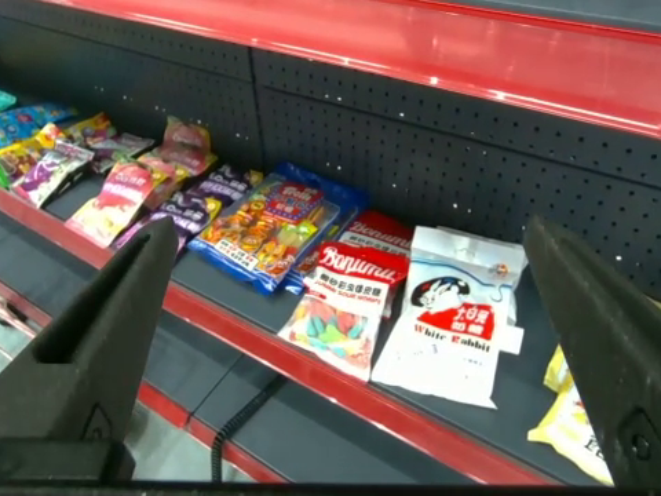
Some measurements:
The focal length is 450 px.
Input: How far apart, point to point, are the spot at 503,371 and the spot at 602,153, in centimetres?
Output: 27.5
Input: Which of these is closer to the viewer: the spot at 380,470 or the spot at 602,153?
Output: spot at 602,153
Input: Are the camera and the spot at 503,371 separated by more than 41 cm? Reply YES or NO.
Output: YES
